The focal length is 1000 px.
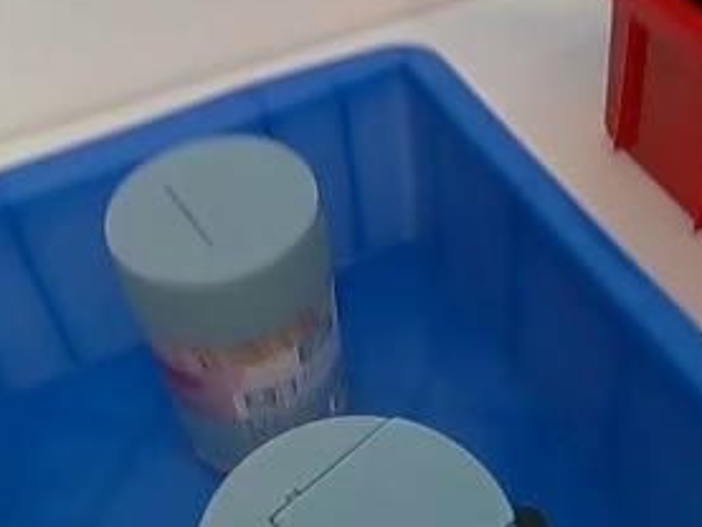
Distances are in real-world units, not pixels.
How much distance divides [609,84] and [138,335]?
178mm

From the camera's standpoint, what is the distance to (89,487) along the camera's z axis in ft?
0.865

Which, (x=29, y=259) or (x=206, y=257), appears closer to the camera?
(x=206, y=257)

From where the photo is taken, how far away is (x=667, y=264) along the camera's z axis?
31.1cm

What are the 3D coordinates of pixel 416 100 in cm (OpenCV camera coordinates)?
(1.8, -4.5, 27.7)

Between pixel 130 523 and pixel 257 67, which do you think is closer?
pixel 130 523

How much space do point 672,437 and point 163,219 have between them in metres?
0.117

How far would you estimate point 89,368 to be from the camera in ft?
0.951

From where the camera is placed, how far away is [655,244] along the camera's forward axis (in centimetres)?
31.7

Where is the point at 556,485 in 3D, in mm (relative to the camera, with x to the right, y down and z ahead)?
(52, 56, 256)

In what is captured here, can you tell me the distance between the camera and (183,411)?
0.244 meters

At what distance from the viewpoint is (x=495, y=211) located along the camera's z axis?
0.836 ft

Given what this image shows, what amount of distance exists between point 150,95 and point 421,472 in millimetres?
264

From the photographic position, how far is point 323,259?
0.224m

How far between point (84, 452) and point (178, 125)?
3.63 inches

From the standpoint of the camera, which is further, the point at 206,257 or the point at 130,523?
the point at 130,523

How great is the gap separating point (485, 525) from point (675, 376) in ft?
0.195

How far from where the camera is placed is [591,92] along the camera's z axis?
373mm

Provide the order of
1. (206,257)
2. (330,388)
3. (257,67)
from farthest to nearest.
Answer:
(257,67), (330,388), (206,257)

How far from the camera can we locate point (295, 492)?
16.6cm

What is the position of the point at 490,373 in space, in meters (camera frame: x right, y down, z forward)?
(0.038, 0.030, 0.280)

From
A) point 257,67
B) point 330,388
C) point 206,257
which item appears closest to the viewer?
point 206,257

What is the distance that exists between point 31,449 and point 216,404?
7.1 cm
